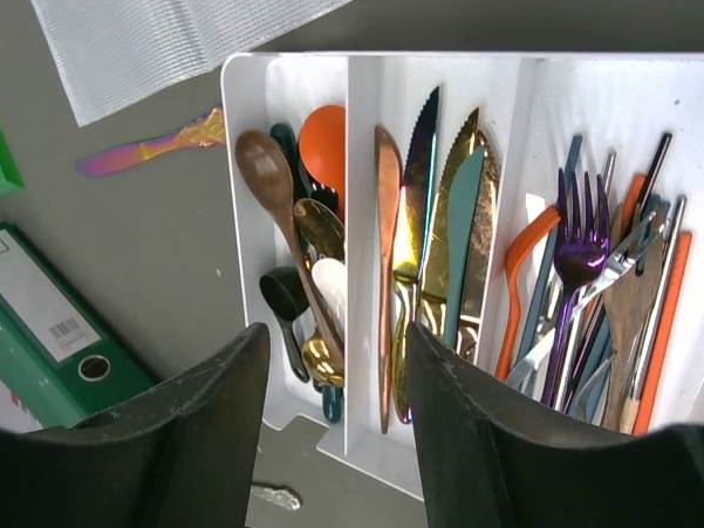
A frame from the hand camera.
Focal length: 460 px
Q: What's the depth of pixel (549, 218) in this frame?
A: 8.5 in, roughly.
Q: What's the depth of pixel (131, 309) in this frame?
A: 18.6 in, roughly.
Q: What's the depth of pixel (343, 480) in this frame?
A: 15.4 in, roughly.
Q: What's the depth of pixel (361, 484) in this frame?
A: 15.0 in, roughly.
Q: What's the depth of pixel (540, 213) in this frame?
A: 8.8 in, roughly.
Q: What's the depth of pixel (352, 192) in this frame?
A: 9.8 in, roughly.
